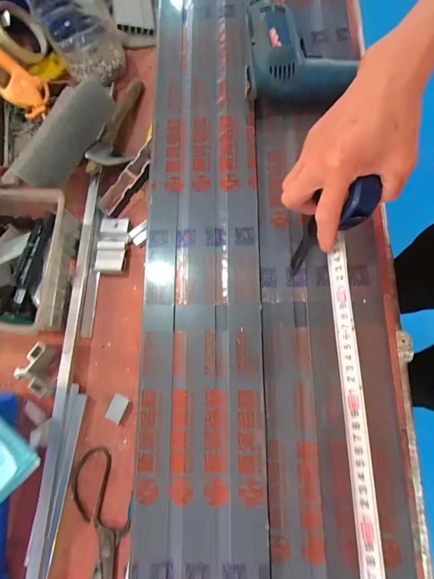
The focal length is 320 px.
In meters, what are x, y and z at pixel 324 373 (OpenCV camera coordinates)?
(0.118, 0.092, 0.355)

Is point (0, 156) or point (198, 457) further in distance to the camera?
point (0, 156)

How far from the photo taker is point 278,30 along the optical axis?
0.39 m

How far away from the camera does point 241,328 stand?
36.5cm

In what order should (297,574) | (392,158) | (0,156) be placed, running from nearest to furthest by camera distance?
(392,158)
(297,574)
(0,156)

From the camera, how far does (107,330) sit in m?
0.47

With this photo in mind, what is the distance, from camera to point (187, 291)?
38.5 cm

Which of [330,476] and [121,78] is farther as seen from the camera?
[121,78]

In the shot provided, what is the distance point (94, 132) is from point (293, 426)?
19.23 inches

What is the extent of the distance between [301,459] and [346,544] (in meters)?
0.09

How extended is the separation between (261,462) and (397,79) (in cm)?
36.8

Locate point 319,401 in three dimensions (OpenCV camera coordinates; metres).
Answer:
(0.110, 0.120, 0.347)

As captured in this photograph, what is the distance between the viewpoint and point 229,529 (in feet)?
1.05

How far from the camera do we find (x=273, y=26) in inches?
15.27

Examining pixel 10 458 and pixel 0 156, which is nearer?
pixel 10 458

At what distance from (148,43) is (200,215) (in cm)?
39.5

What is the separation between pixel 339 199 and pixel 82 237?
0.36 meters

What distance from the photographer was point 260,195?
405 mm

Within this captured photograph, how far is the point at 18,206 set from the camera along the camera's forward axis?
1.493 ft

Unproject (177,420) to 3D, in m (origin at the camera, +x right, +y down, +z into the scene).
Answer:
(-0.043, 0.141, 0.347)

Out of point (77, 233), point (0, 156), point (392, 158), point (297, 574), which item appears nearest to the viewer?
point (392, 158)

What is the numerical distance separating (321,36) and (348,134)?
285 millimetres

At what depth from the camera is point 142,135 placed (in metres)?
0.54
